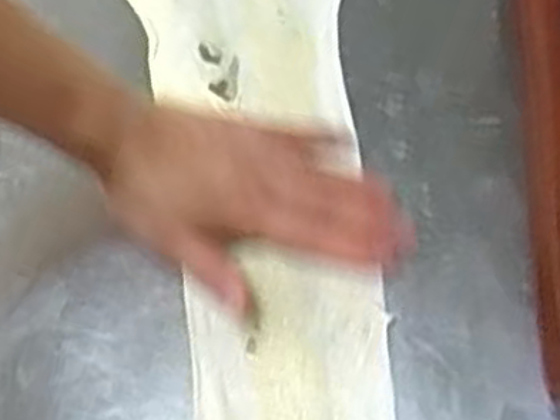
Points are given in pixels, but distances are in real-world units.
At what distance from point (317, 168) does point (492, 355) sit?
137 millimetres

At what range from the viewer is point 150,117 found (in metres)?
0.498

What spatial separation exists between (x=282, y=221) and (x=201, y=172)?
5.0 centimetres

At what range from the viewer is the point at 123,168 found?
0.487 m

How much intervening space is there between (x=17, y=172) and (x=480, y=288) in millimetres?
271

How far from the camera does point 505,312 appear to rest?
0.493 metres

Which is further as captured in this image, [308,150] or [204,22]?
[204,22]

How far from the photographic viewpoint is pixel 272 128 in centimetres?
54.3

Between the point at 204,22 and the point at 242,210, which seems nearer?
the point at 242,210

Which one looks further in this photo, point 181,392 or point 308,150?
point 308,150

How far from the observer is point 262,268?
50.5 centimetres

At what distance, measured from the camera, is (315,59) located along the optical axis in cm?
59.7

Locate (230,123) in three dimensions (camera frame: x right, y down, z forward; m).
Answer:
(-0.028, -0.049, 0.539)

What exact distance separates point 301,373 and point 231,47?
8.94 inches

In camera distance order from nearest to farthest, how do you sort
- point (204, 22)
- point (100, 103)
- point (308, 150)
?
point (100, 103) → point (308, 150) → point (204, 22)

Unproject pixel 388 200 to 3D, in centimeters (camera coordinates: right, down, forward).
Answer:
(5.9, -0.6, 52.3)

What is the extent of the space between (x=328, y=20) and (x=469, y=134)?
0.125 meters

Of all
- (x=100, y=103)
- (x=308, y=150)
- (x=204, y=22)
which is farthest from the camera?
(x=204, y=22)

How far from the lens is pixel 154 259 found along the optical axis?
1.694 ft

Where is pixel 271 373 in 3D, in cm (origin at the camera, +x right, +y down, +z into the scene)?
(-0.4, 8.0, 47.7)

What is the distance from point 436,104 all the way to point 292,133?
9.5 cm

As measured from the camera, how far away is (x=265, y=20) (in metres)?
0.613

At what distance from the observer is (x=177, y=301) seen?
50.2 cm
